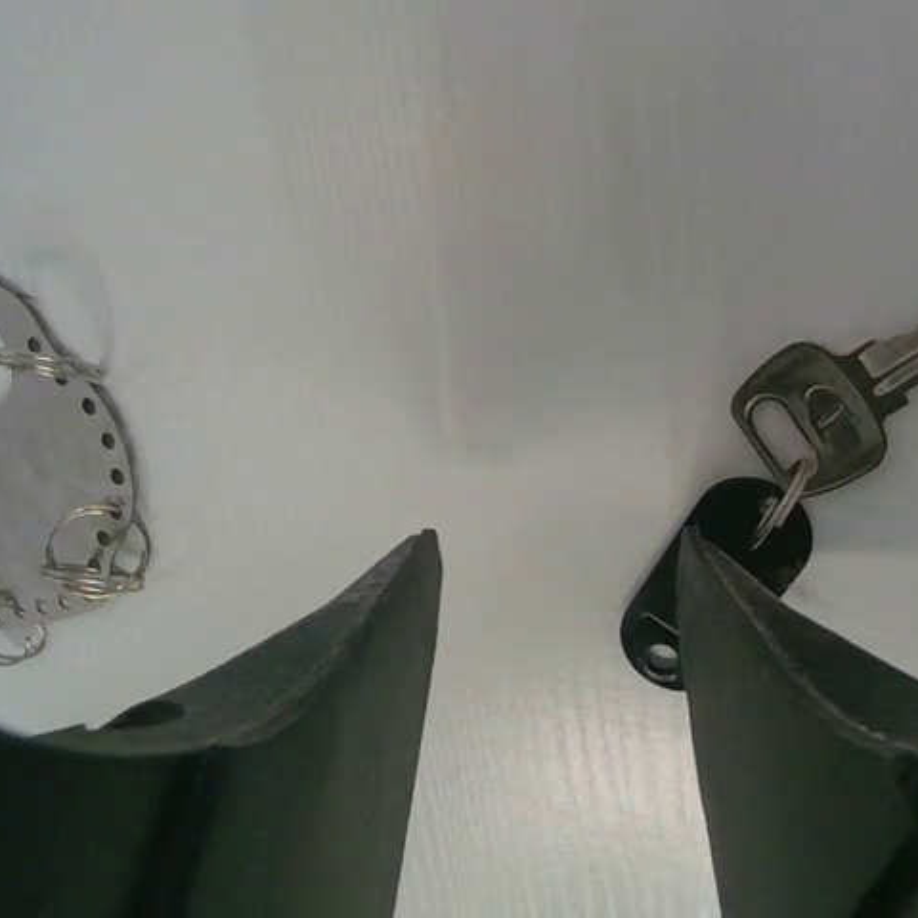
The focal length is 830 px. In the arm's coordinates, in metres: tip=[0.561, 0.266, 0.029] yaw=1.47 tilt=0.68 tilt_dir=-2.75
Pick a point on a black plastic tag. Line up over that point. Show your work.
Black plastic tag: at (735, 513)
Spot straight below the gripper: (581, 526)
Gap right in the picture ≈ 0.029 m
Gap up in the picture ≈ 0.007 m
Picture right, in the arm's axes = (cos(yaw), sin(yaw)) = (cos(1.47), sin(1.47)) = (0.101, 0.995)
Picture up, in the arm's axes = (-sin(yaw), cos(yaw)) = (-0.995, 0.101)
Move = gap right × picture right + gap up × picture up = 0.029 × (0.101, 0.995) + 0.007 × (-0.995, 0.101) = (-0.004, 0.030) m
Target = tip + move = (0.561, 0.266) + (-0.004, 0.030) = (0.557, 0.296) m
Distance to move = √((-0.004)² + 0.030²) = 0.030 m
Lined up already (within 0.02 m)? 0.030 ≥ 0.02, so no
